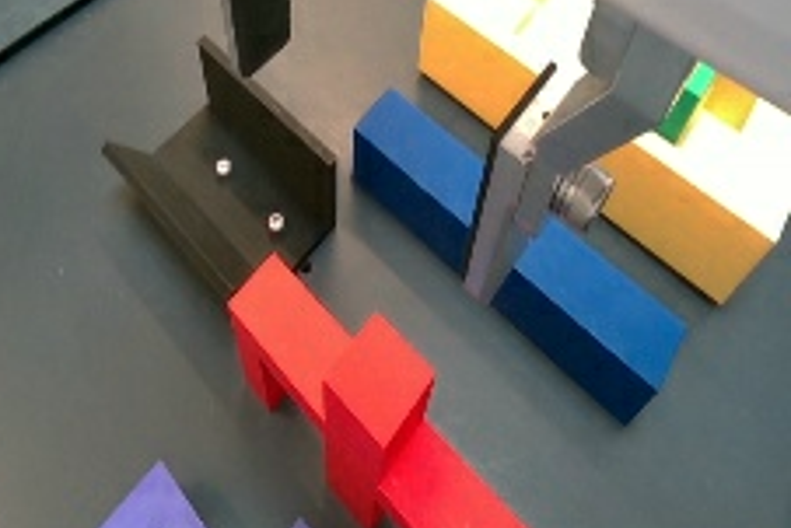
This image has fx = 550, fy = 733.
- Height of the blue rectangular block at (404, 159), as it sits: 3.7 cm
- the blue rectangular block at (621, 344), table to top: 3.7 cm
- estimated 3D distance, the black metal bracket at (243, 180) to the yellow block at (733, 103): 31.0 cm
